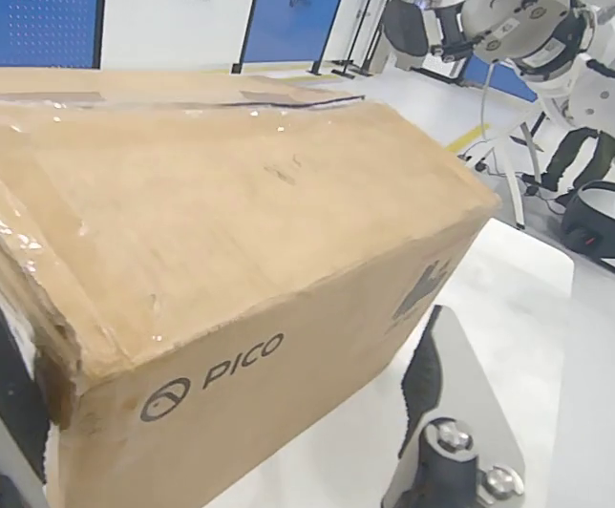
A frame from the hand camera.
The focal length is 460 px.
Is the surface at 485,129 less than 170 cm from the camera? No.
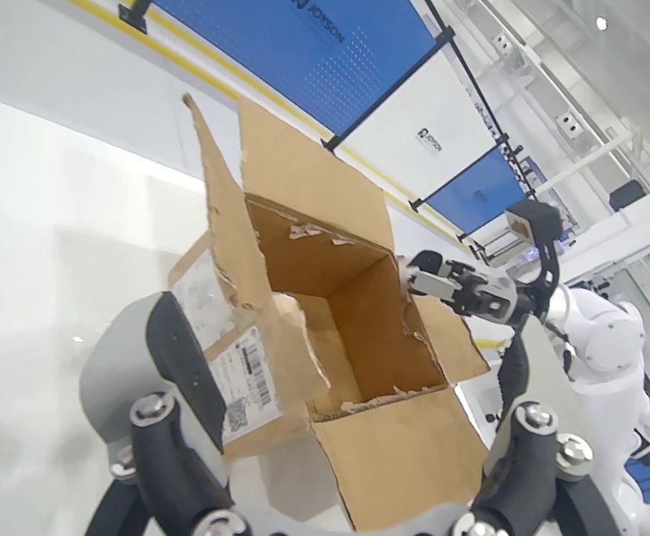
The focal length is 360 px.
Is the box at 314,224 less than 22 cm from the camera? No.
